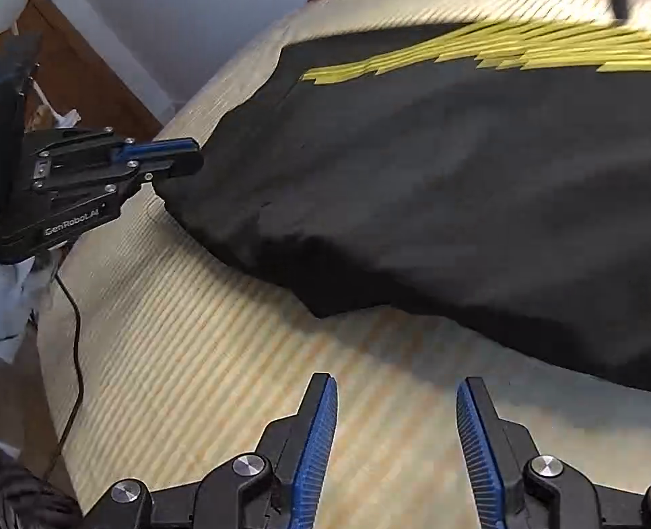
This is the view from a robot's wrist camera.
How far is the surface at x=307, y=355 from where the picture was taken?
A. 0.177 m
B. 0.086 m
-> A.
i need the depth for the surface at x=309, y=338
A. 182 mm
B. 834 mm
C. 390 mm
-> A.
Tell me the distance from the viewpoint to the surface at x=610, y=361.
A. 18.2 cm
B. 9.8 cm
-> B.
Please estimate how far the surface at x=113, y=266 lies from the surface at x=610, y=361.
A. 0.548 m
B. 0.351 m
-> B.
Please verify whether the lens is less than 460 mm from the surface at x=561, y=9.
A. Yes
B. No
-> A.
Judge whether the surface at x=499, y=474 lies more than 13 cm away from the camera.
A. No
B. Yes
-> A.
